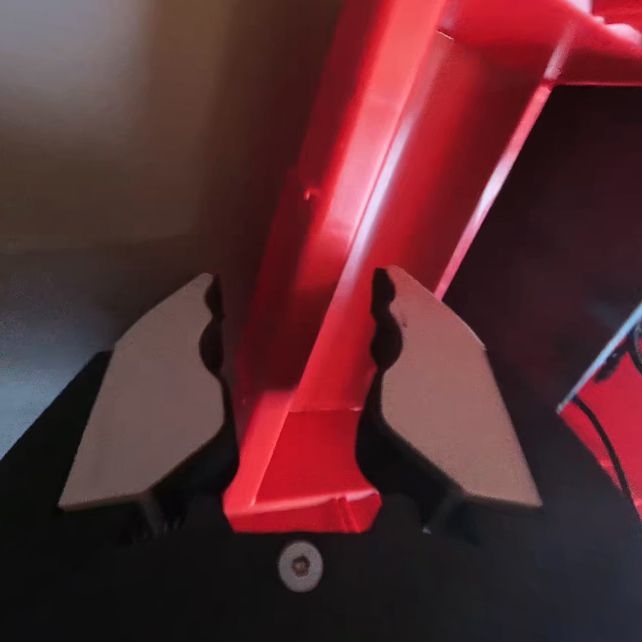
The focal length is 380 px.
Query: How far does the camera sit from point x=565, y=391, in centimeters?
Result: The depth is 15.1 centimeters.
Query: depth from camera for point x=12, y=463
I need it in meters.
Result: Point x=12, y=463 sits about 0.065 meters away.
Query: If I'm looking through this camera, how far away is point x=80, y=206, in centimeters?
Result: I'd estimate 12.5 centimeters.
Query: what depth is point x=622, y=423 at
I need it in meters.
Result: It's roughly 0.261 meters from the lens.
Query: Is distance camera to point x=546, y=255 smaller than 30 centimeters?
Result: yep
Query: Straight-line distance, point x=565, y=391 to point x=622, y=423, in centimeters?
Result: roughly 15.5 centimeters
